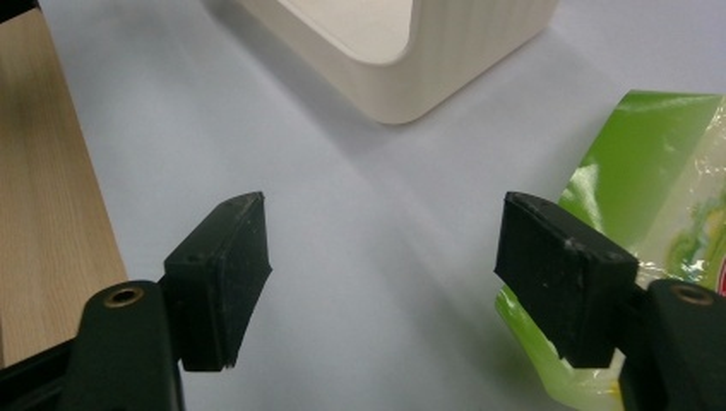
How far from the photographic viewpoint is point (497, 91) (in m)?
0.20

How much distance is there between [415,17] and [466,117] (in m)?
0.07

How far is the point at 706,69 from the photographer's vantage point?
0.608 feet

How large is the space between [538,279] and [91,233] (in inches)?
9.10

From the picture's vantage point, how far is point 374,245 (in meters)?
0.16

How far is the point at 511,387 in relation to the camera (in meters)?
0.13

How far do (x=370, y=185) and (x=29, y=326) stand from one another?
189mm

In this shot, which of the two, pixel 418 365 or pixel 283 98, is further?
pixel 283 98

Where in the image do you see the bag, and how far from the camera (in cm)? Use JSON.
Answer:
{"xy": [651, 187], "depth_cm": 13.6}

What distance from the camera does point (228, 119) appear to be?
0.731 ft

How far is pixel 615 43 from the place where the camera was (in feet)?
0.67

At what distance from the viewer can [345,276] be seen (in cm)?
15.9

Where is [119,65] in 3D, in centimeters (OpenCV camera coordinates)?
(-17.8, -10.2, 27.0)

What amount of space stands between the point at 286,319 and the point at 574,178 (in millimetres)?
127

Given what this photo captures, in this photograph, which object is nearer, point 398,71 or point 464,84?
point 398,71

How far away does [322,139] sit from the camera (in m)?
0.20

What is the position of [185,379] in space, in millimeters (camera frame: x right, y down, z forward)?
(-70, 69, 147)

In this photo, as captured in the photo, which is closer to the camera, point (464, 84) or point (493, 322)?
point (493, 322)
